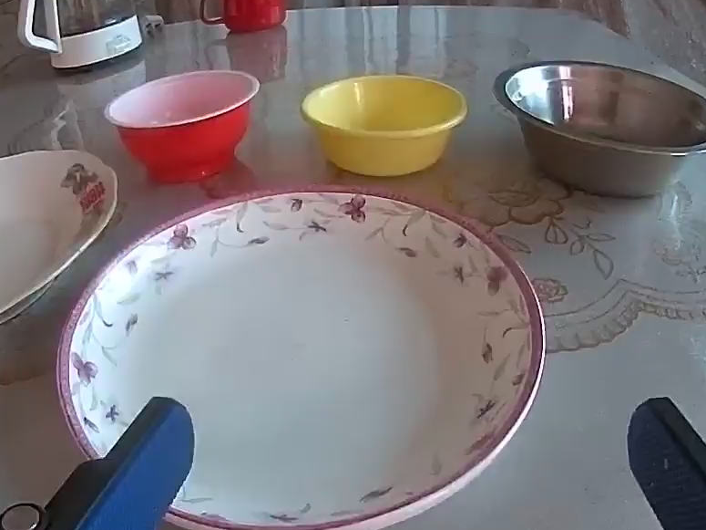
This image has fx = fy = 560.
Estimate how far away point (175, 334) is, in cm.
24.0
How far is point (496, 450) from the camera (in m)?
0.168
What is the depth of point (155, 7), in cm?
170.2
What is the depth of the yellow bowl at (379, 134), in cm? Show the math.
Physical size ≈ 9.2 cm
Edge pixels: (312, 125), (456, 125)
Size in pixels = 456 − 312 = 144 px
Distance = focal length × physical size / size in pixels = 560 × 9.2 / 144 = 35.8 cm
